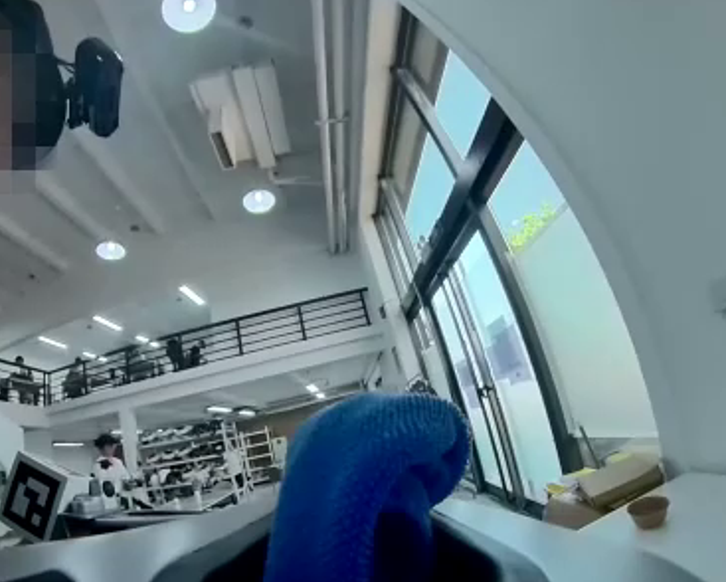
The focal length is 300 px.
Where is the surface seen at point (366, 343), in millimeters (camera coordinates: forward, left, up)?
(5222, -71, -922)

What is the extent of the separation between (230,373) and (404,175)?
4290 millimetres

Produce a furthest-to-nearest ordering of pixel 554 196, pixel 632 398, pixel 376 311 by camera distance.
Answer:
pixel 376 311 > pixel 554 196 > pixel 632 398

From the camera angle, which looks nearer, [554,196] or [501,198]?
[554,196]

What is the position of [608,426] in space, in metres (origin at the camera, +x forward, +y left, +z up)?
(1.229, -1.328, -0.670)

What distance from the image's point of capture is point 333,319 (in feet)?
18.057

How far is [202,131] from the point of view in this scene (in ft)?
13.797

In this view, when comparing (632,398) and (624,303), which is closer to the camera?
(624,303)

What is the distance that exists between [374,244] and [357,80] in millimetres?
2487

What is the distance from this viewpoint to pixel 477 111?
191.7 centimetres

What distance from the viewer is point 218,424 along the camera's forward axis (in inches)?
184.22

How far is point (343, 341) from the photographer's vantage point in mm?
5196

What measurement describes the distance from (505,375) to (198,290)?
573.0cm

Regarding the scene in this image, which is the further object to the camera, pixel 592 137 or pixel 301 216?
pixel 301 216

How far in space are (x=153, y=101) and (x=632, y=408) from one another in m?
5.904

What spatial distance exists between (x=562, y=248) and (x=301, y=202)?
5.154 meters

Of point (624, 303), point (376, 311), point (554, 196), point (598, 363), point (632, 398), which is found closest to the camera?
point (624, 303)

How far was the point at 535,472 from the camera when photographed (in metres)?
1.832

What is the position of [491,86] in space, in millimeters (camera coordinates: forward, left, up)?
(1291, -610, 1009)

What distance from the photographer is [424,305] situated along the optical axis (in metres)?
3.577

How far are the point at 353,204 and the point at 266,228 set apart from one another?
2138mm

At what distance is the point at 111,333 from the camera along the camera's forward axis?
5.855 meters

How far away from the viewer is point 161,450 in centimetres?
443.9
